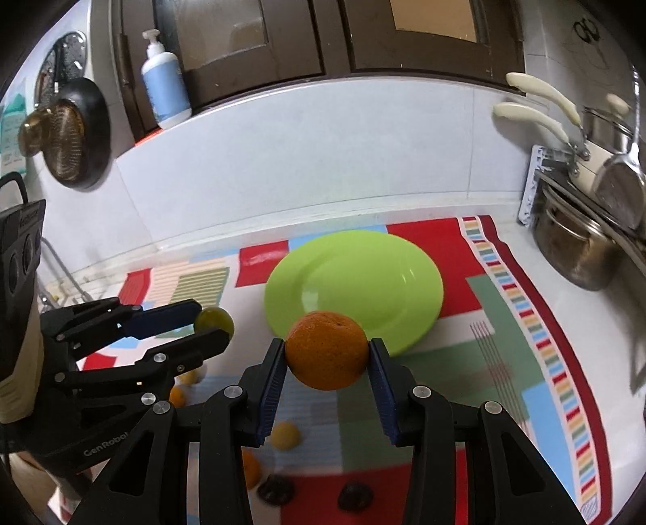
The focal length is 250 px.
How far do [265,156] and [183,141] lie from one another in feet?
0.429

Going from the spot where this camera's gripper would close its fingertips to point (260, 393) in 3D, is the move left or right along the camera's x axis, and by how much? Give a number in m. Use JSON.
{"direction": "left", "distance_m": 0.023}

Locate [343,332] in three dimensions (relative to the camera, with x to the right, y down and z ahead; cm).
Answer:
(0.7, 2.3, 10.5)

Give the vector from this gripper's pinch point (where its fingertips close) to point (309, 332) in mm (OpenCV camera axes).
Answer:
(-9, -13, -24)

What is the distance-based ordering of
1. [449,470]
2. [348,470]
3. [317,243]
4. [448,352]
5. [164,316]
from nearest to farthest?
1. [449,470]
2. [164,316]
3. [348,470]
4. [448,352]
5. [317,243]

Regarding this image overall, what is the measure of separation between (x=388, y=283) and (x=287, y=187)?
0.655 ft

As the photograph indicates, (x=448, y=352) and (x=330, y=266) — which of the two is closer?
(x=448, y=352)

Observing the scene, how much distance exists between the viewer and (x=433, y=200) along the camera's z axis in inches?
14.24

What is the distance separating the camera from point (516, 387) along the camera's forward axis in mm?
178

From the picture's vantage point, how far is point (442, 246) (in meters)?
0.341

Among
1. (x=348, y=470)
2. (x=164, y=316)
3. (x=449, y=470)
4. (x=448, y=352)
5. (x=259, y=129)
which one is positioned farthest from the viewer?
(x=259, y=129)

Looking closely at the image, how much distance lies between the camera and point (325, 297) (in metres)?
0.302

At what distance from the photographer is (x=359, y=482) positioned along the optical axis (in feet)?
0.460

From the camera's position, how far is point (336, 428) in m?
0.191

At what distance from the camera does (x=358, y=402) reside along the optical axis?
0.207 meters

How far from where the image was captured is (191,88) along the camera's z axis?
270 millimetres

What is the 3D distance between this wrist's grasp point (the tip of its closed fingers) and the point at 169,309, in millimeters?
107

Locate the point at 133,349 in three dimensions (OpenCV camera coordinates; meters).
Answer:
(-0.292, 0.109, 0.282)

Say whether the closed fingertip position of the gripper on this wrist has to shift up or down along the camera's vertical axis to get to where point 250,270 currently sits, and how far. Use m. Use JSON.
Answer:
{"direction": "up", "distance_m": 0.048}

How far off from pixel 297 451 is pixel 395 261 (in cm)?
25.4

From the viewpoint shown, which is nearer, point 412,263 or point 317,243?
point 412,263

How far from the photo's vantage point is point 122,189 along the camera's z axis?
1.012 ft

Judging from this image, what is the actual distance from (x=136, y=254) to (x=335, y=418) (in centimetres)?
48.0

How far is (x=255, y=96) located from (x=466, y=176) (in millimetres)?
339

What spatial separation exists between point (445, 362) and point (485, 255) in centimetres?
19.6

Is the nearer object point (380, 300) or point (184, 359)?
point (184, 359)

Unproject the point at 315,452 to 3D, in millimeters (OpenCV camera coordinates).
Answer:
(-10, 150, 177)
